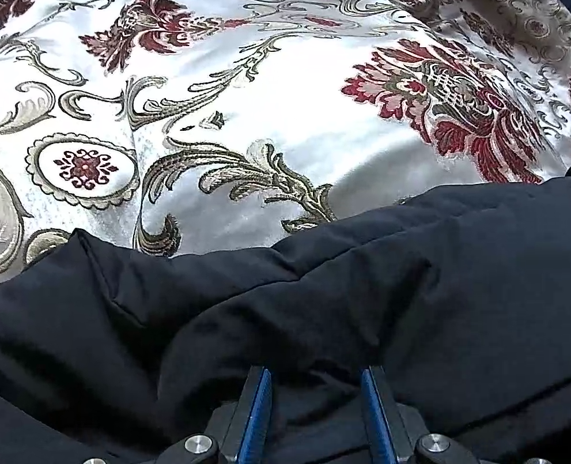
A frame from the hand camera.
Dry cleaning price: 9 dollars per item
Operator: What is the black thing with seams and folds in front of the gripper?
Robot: A piece of black clothing
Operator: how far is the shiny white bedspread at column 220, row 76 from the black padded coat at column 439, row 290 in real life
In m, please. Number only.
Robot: 0.188
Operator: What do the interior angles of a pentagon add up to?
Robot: The interior angles of a pentagon add up to 540 degrees.
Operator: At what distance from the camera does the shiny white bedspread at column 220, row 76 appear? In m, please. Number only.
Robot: 0.212
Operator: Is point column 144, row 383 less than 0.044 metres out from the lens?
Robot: No.
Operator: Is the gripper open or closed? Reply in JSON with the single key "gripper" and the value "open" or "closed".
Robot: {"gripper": "open"}
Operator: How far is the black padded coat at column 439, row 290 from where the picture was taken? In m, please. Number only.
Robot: 0.094
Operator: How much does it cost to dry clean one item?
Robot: Dry cleaning one item costs 9 dollars.
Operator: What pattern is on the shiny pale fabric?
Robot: Dark red flowers and scrolling leaves
